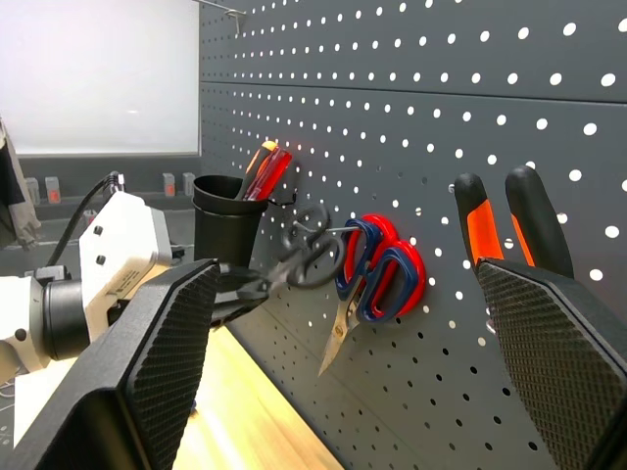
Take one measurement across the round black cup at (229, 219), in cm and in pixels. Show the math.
Physical size ~ 6.8 cm
Endpoints: (195, 215), (258, 224)
Size in pixels = sqrt((258 - 195)**2 + (224 - 215)**2) = 64 px
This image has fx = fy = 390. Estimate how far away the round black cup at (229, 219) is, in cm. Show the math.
Distance from the camera = focal length * physical size / size in pixels = 390 * 6.8 / 64 = 41.4 cm
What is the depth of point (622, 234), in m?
0.179
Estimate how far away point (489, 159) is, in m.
0.226
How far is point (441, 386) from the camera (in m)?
0.282
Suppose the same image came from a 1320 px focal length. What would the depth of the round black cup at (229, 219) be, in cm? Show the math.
Distance from the camera = focal length * physical size / size in pixels = 1320 * 6.8 / 64 = 140.2 cm
